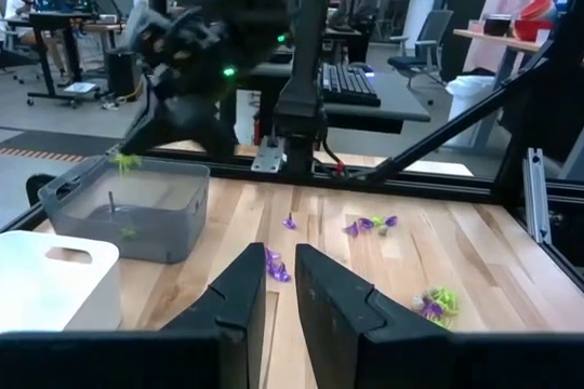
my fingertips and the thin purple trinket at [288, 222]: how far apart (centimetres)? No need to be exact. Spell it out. forty-three centimetres
